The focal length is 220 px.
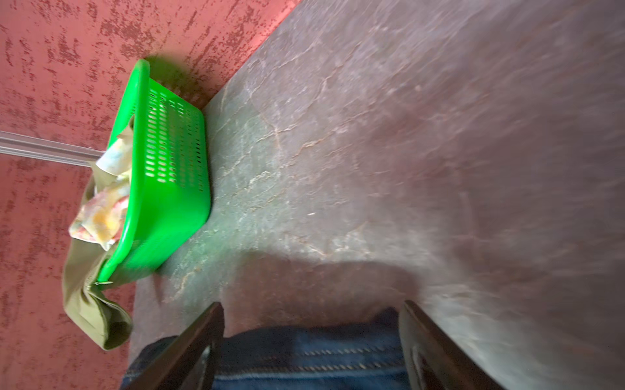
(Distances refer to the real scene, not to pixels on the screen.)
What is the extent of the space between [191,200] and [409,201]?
0.839ft

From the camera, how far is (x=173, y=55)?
0.314 meters

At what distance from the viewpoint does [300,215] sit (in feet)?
0.630

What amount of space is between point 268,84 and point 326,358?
24.9 centimetres

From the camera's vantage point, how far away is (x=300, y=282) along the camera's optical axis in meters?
0.182

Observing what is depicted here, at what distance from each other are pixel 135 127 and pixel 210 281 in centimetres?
19.2

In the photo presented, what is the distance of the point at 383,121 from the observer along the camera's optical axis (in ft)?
0.492

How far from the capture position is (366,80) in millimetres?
163

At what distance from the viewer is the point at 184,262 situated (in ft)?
1.159

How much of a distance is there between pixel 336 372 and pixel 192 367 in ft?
0.287

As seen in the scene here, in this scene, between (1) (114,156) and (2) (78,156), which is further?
(2) (78,156)

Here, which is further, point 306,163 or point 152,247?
point 152,247

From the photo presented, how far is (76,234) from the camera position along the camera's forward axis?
42.2cm

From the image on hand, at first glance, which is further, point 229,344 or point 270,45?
point 270,45

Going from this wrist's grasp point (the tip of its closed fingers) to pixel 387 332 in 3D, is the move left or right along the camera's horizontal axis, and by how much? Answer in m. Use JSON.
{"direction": "right", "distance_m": 0.047}

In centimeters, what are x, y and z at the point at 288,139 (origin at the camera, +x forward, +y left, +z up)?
(21.5, 1.9, 4.5)

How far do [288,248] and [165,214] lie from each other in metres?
0.159

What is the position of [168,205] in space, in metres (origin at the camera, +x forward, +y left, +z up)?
(0.254, 0.162, -0.018)

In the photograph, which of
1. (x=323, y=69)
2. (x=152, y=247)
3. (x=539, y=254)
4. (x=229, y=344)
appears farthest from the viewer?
(x=152, y=247)

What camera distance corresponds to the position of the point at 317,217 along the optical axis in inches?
7.04

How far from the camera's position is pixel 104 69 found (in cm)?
32.7

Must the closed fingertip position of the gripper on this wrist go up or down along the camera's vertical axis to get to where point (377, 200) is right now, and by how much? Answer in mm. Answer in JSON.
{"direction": "up", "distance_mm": 44}

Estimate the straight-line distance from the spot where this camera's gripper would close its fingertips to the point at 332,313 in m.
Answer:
0.074

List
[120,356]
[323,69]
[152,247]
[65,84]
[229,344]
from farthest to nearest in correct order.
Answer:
[120,356] → [65,84] → [152,247] → [323,69] → [229,344]

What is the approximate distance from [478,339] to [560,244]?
5.2 cm

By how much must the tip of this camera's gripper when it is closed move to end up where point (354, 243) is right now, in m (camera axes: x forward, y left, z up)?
(0.059, -0.033, 0.015)

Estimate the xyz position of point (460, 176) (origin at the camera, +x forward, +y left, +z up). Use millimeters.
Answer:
(116, -80, 6)
